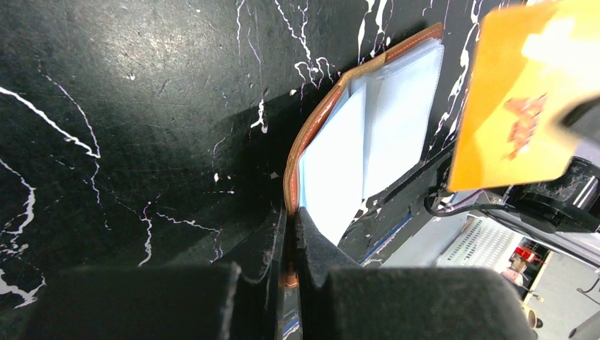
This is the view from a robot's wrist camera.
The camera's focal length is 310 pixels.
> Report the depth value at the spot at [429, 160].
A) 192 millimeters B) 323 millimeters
B
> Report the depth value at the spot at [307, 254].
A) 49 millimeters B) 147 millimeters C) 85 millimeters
C
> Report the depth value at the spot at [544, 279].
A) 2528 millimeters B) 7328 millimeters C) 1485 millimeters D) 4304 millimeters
A
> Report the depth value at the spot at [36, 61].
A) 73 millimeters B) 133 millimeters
A
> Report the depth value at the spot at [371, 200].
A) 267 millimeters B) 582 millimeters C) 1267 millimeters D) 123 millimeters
A
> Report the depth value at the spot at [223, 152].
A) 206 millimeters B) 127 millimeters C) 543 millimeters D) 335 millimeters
B
